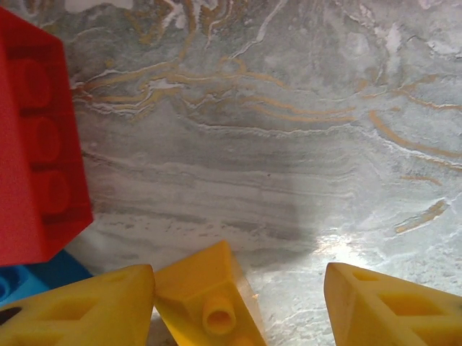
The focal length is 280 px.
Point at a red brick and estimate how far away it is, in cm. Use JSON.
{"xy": [36, 144], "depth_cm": 7.7}
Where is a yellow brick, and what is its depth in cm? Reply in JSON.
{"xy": [206, 299], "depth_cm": 8.5}
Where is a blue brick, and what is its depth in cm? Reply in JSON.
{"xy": [32, 277], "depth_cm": 8.8}
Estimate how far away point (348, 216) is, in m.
0.113
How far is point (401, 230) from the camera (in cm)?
11.6
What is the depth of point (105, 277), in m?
0.079
